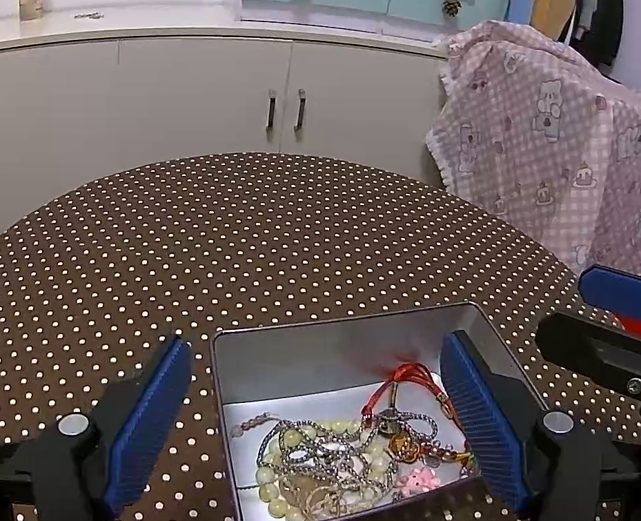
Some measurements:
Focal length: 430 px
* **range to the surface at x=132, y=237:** 12.5 in
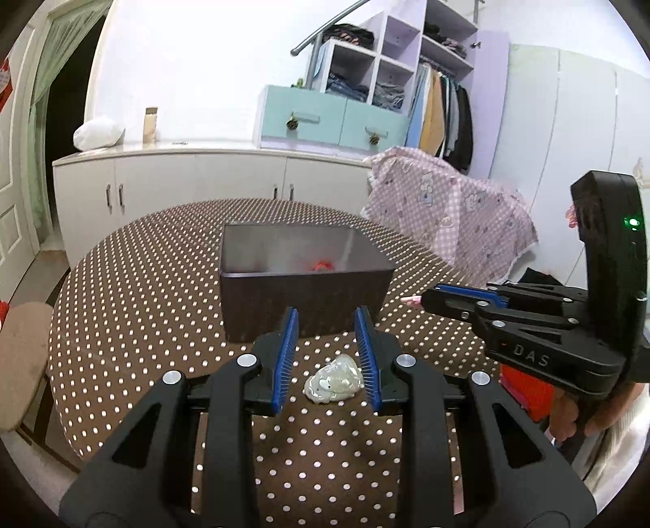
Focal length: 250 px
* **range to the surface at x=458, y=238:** 33.6 in
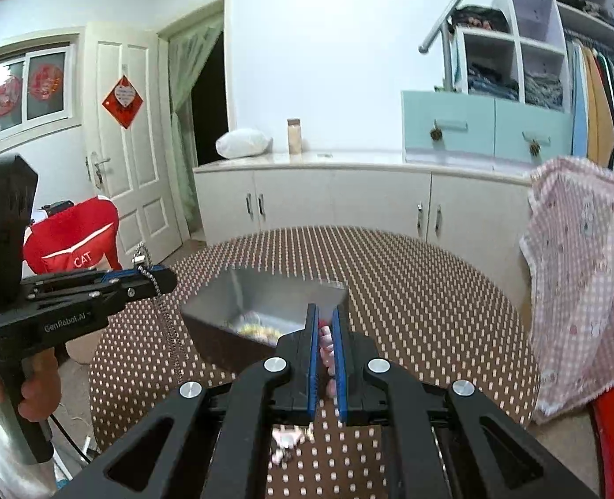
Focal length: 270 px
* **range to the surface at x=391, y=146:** 50.7 in
